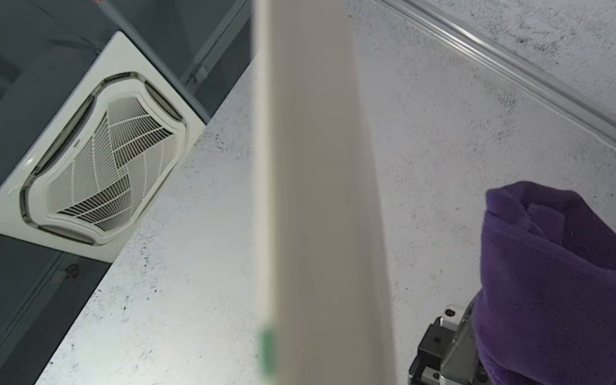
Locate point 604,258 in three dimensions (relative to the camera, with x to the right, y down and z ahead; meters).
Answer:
(0.179, 0.037, 0.264)

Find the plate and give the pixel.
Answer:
(312, 216)

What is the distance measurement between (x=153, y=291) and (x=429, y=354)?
551 millimetres

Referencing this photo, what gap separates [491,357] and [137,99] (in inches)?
76.77

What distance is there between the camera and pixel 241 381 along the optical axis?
710 millimetres

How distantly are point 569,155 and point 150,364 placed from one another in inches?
28.04

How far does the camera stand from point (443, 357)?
11.73 inches

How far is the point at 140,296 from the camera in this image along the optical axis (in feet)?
2.496

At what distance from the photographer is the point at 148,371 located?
73.5cm

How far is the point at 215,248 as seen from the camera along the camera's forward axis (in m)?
0.757

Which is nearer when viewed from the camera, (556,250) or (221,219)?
(556,250)

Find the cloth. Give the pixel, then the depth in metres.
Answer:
(562, 305), 0.214 metres

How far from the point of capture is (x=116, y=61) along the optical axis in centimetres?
182.3

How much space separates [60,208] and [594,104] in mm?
1891

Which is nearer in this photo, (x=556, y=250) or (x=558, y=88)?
(x=556, y=250)

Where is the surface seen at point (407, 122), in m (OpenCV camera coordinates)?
(0.164, -0.101, 0.753)

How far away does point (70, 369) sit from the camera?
0.755 m

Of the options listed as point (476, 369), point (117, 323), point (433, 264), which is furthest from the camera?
point (117, 323)

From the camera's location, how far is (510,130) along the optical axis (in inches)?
28.54
